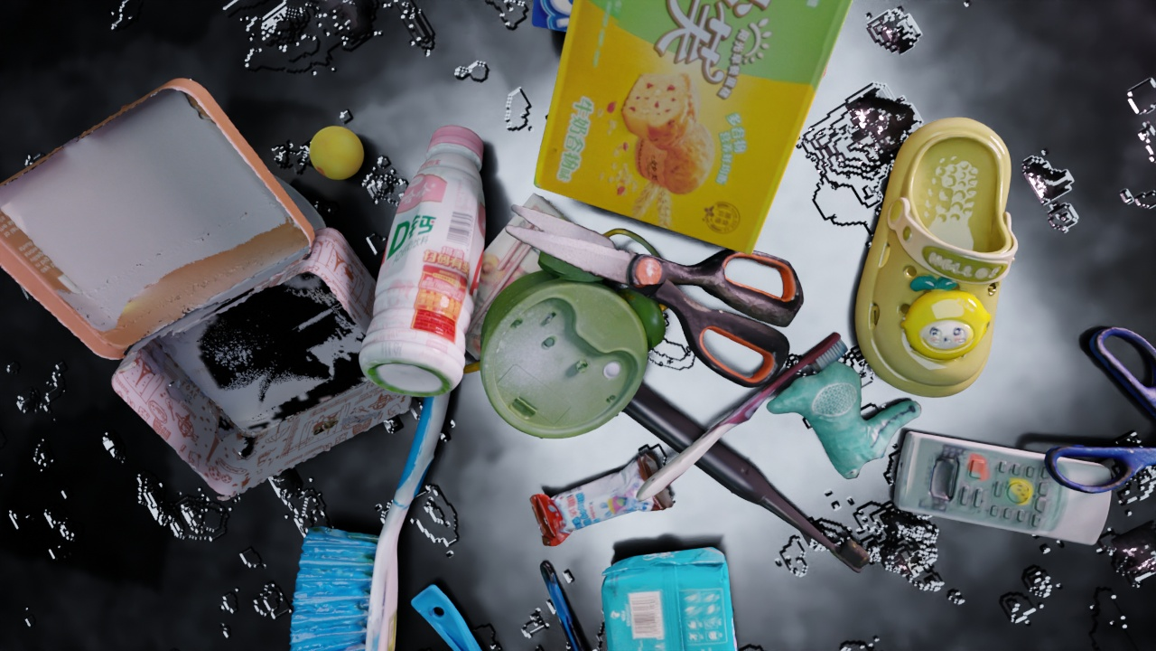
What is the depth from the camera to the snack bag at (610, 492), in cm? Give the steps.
Edges: (532, 509), (661, 465)
Physical size across the line of sight: about 10.2 cm
Size in the image = sqrt((661 - 532)^2 + (509 - 465)^2) = 136 px
Focal length: about 830 px
Distance = focal length * physical size / size in the image = 830 * 10.2 / 136 = 62.2 cm
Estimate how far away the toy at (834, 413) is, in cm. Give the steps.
Edges: (795, 379), (883, 456)
Physical size across the line of sight: about 8.2 cm
Size in the image = sqrt((883 - 795)^2 + (456 - 379)^2) = 117 px
Distance = focal length * physical size / size in the image = 830 * 8.2 / 117 = 58.2 cm
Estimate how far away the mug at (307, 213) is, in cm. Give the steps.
Edges: (279, 176), (174, 335)
Physical size across the line of sight: about 14.6 cm
Size in the image = sqrt((279 - 174)^2 + (335 - 176)^2) = 191 px
Distance = focal length * physical size / size in the image = 830 * 14.6 / 191 = 63.4 cm
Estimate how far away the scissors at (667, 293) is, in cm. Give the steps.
Edges: (505, 229), (790, 323)
Physical size across the line of sight: about 19.9 cm
Size in the image = sqrt((790 - 505)^2 + (323 - 229)^2) = 300 px
Distance = focal length * physical size / size in the image = 830 * 19.9 / 300 = 55.1 cm
